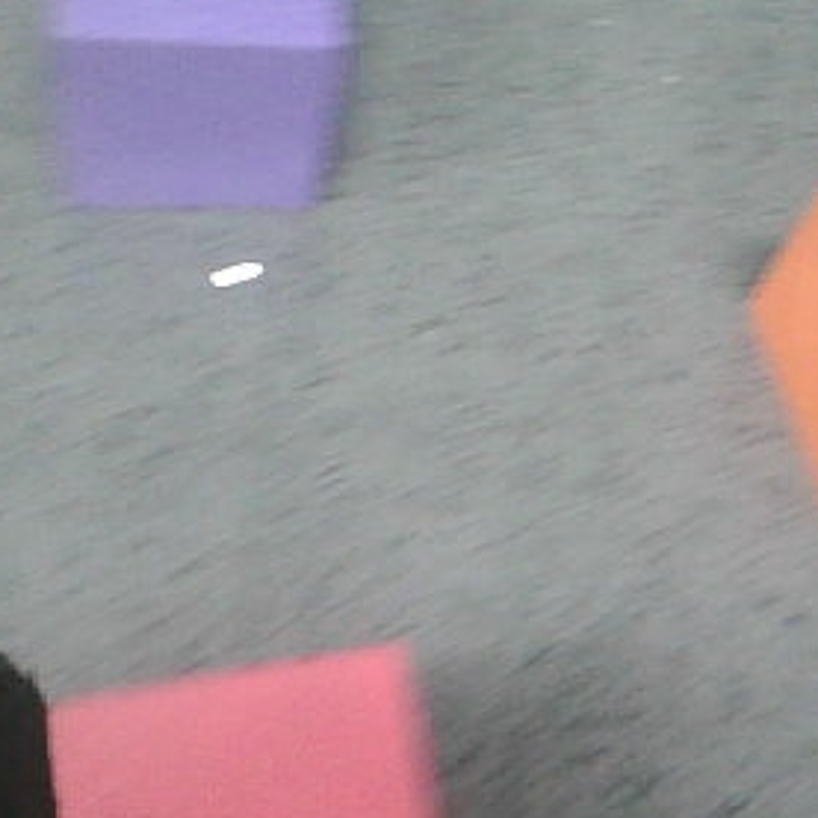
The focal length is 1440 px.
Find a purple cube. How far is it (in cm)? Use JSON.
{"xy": [196, 25], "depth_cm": 31.1}
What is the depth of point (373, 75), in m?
0.393
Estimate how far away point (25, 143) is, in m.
0.358
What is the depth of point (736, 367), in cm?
37.2
